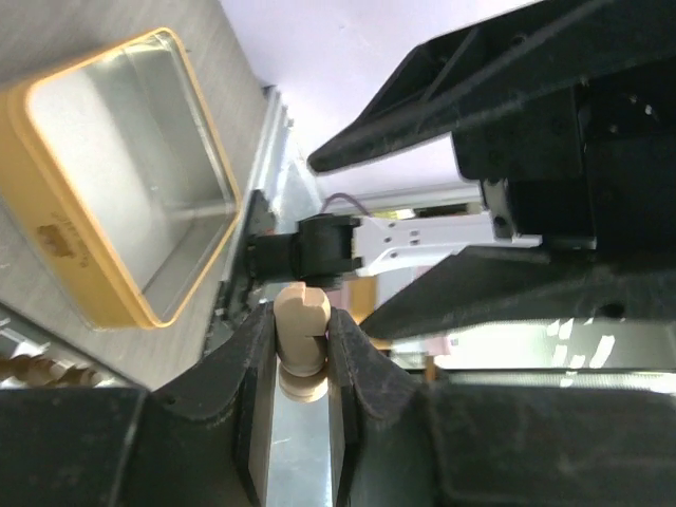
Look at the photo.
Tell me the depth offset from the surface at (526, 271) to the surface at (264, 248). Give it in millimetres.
~398 mm

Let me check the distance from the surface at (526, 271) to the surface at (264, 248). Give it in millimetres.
~429 mm

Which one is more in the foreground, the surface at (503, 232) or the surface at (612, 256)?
The surface at (612, 256)

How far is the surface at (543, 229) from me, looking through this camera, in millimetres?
~188 mm

